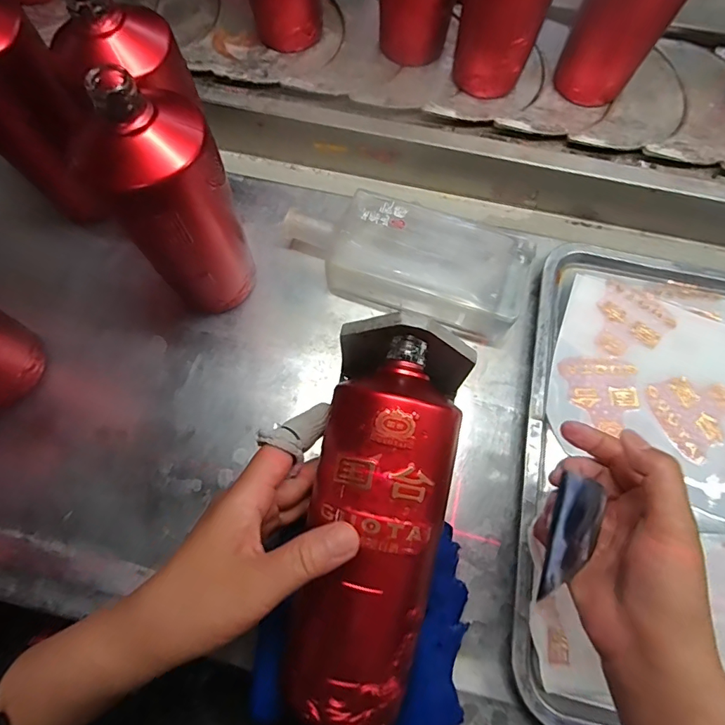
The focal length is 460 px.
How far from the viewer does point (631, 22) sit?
0.40 m

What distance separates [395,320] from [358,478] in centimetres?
10.0

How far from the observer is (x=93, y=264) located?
453 mm

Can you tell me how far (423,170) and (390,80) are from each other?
0.11 meters

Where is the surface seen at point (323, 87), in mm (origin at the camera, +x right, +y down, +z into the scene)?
(-42, -299, 478)

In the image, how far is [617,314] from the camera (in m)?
0.43

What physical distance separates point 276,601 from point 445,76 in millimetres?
526

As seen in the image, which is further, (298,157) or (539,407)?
(298,157)

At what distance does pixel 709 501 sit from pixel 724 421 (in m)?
0.07

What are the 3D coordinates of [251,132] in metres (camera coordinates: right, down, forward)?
(-0.122, -0.252, 0.484)

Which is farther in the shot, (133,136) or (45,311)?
(45,311)

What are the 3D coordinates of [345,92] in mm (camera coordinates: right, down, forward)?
(-19, -295, 481)

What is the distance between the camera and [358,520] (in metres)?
0.25

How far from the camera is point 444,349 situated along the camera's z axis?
0.31 meters

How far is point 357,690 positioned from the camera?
0.25 m

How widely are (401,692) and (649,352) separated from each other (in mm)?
342

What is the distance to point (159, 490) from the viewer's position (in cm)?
37.6

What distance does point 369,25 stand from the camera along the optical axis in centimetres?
51.2

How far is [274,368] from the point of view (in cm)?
41.4

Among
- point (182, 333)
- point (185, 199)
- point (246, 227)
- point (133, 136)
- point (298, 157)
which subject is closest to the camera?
point (133, 136)

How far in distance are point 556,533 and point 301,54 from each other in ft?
1.76

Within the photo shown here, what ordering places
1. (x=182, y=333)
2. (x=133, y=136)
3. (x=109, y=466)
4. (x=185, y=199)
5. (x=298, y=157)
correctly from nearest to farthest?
(x=133, y=136) < (x=185, y=199) < (x=109, y=466) < (x=182, y=333) < (x=298, y=157)

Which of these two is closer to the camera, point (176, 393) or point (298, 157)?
point (176, 393)
